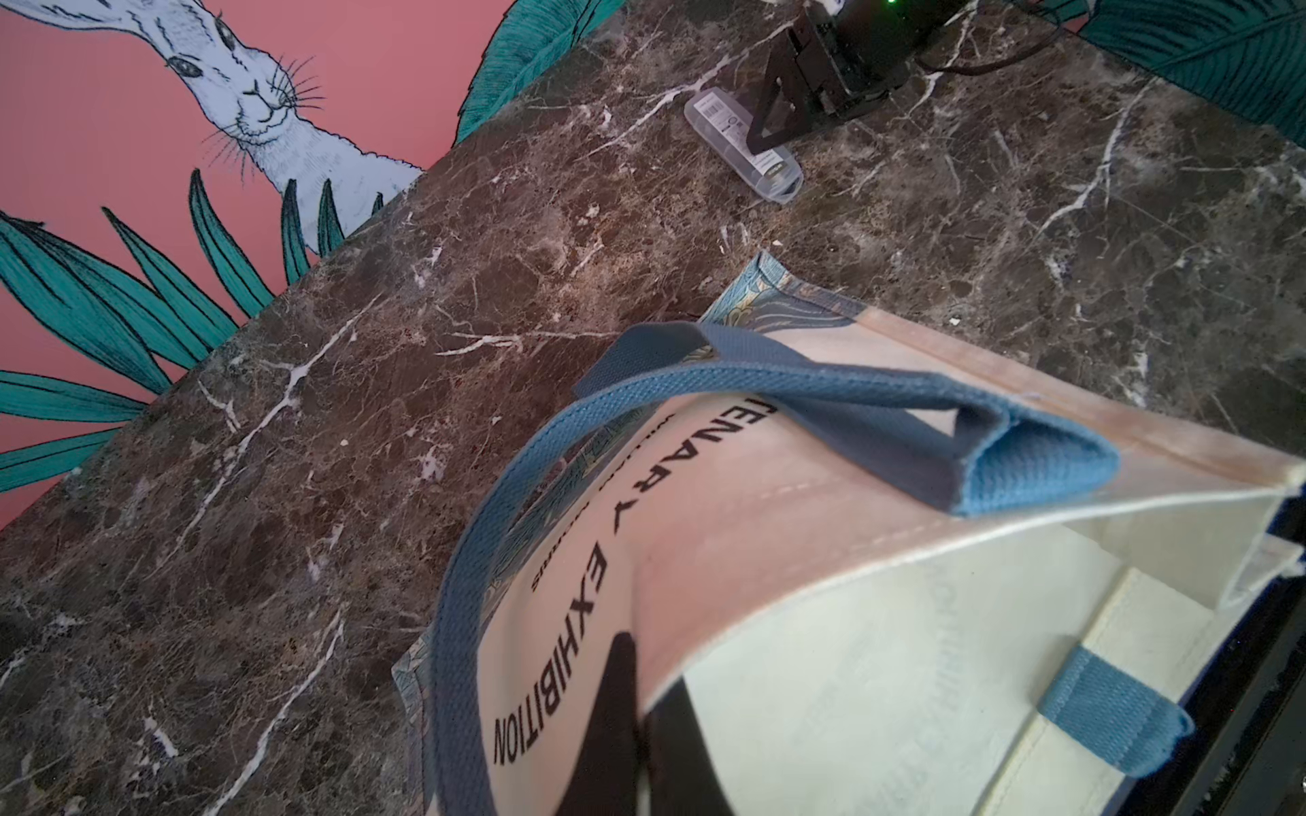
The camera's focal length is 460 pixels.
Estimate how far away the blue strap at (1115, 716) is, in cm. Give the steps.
Actual size ~ 3.4 cm
Edge pixels: (1092, 752), (1139, 681)
Apparent size = sqrt((1139 - 1092)**2 + (752 - 681)**2) = 85 px
Depth = focal length * actual size / apparent size = 460 * 3.4 / 85 = 18.4 cm
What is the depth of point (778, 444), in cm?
11.3
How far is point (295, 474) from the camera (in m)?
0.400
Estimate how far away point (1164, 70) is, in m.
0.475
